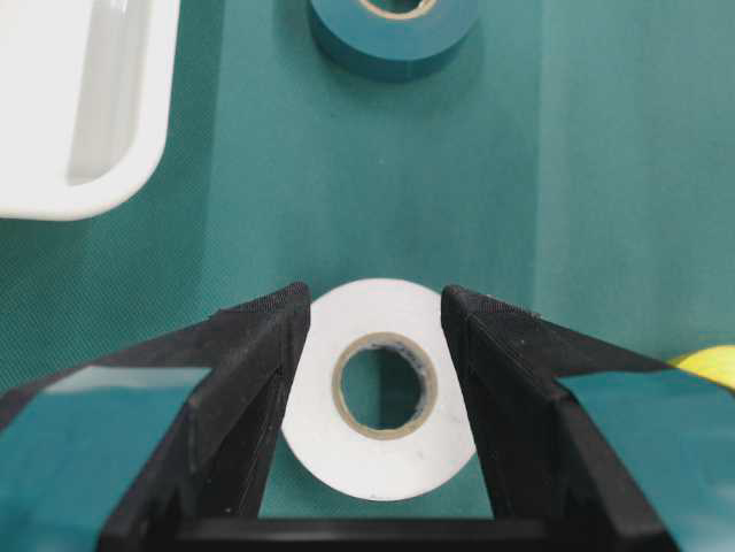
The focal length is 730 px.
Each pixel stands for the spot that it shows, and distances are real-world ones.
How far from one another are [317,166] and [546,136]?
0.096 meters

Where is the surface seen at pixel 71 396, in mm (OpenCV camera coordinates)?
(-34, 15, 89)

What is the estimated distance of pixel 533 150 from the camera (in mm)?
302

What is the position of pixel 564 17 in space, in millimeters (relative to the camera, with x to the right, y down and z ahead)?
(92, -111, 319)

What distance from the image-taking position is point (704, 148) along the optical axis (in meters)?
0.310

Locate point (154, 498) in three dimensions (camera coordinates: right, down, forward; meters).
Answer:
(-0.021, 0.024, 0.077)

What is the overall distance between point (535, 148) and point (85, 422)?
25.2cm

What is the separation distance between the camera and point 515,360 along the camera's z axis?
104 mm

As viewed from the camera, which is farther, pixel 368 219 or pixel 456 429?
pixel 368 219

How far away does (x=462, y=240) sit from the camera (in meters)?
0.289

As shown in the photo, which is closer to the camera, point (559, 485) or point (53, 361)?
point (559, 485)

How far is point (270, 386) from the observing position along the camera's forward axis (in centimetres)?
14.1

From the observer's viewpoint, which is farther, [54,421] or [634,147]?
[634,147]

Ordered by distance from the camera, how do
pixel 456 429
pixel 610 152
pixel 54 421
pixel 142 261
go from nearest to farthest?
pixel 54 421
pixel 456 429
pixel 142 261
pixel 610 152

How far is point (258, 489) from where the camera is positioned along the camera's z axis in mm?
132

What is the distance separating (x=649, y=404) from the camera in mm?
88

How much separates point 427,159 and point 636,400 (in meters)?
0.217

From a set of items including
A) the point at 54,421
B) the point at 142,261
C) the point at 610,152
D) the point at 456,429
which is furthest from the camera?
the point at 610,152

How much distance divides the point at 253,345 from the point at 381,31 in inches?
7.89

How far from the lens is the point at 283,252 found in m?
0.281

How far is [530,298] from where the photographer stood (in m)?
0.286

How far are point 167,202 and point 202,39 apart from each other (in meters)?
0.072

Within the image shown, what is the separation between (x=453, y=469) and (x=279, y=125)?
0.148 metres
